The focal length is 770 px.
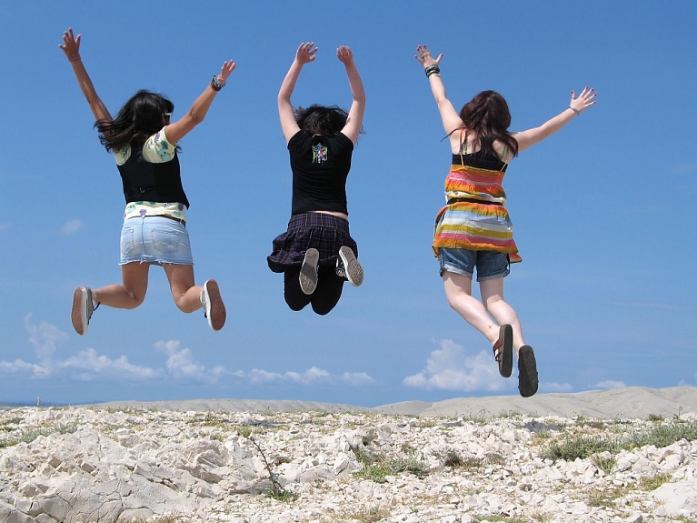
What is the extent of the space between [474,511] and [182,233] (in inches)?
162

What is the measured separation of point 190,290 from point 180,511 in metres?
2.68

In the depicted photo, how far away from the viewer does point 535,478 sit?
5.48m

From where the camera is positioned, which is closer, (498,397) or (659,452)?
(659,452)

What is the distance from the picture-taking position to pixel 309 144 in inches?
309

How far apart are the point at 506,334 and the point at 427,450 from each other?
1286 millimetres

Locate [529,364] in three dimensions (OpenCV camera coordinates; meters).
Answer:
(1.56, 0.89, 6.61)

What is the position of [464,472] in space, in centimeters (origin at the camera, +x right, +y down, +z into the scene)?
(87, 158, 573)

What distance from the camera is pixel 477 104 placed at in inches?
306

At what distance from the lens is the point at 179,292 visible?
24.4ft

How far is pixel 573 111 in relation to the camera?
8.00 meters

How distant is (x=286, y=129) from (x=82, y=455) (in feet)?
13.0

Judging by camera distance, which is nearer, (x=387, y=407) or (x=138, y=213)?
(x=138, y=213)

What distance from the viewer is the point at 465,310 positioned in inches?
287

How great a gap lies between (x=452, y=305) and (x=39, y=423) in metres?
4.81

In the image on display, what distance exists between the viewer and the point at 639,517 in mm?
4349

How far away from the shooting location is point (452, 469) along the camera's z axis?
5.82 m

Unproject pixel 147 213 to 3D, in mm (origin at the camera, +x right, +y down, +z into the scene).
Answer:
(-1946, -467, 7413)

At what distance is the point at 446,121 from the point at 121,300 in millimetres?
3760

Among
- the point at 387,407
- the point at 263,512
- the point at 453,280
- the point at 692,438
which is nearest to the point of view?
the point at 263,512

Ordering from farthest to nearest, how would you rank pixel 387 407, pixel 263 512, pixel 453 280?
pixel 387 407
pixel 453 280
pixel 263 512

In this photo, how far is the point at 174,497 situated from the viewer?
201 inches
